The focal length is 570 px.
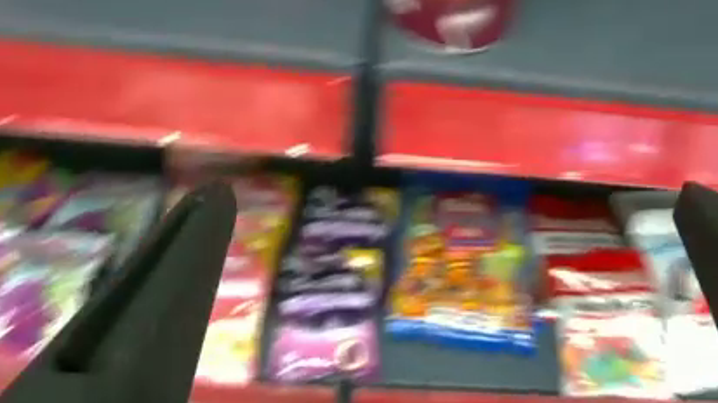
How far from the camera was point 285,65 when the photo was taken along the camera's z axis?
26.5 centimetres

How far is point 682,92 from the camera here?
260mm

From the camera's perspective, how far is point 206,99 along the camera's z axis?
0.876 feet

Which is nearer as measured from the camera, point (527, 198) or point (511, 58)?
point (511, 58)

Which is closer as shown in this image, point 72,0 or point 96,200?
point 72,0

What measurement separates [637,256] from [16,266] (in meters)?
0.698

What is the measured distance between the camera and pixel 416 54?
10.59 inches

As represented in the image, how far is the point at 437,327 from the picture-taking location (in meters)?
0.598

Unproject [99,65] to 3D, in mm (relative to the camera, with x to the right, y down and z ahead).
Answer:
(-113, -60, 264)

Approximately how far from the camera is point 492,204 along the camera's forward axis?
692 mm

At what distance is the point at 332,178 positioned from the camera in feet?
2.436

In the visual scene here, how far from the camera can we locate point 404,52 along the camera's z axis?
0.270 m

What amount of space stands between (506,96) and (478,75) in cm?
1.6

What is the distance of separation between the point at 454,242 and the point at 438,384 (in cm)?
16.4

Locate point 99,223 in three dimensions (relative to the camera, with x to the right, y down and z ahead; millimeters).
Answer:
(-303, 27, 700)

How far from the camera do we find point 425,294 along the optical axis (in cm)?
61.8

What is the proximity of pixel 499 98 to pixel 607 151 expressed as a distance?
0.201 feet

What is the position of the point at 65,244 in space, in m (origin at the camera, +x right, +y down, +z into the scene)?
(-0.320, 0.048, 0.655)

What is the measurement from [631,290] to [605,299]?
3.4 centimetres

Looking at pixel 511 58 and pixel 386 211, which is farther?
pixel 386 211

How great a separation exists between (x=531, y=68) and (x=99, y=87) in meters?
0.199
